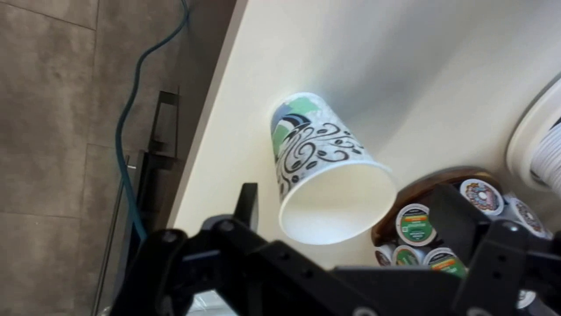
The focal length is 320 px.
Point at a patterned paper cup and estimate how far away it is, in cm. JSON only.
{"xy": [338, 190], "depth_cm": 25.9}
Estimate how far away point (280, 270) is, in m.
0.085
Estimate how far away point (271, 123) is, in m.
0.293
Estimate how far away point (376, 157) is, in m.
0.369
